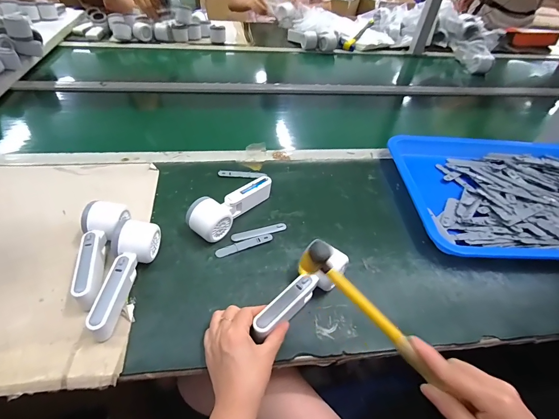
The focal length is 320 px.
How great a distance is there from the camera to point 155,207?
0.558 m

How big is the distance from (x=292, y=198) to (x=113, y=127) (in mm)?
465

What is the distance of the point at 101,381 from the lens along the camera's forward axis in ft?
1.153

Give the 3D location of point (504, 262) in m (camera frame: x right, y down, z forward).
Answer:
(0.352, 0.084, 0.528)

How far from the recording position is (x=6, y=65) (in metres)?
0.802

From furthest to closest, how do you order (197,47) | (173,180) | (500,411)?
(197,47)
(173,180)
(500,411)

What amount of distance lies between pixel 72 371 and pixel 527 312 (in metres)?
0.606

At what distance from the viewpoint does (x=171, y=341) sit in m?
0.394

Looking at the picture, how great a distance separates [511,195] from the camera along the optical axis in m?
0.631

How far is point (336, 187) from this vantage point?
64.2 cm

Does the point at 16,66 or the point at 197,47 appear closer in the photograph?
the point at 16,66

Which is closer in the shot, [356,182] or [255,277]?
[255,277]

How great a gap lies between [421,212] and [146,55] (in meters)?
1.178

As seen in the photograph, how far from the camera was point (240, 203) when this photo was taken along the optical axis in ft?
1.773

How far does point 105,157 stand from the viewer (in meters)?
0.634

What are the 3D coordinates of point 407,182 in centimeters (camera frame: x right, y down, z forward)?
(24.0, -5.1, 61.9)

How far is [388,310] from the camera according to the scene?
1.541 ft

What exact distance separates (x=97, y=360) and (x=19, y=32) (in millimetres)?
992

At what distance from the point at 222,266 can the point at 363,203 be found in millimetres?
299

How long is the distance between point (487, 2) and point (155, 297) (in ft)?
6.772

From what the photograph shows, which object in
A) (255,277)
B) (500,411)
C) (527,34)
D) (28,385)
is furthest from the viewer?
(527,34)

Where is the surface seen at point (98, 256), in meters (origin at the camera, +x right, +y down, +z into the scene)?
(-0.255, 0.066, 0.433)

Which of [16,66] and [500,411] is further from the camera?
[16,66]
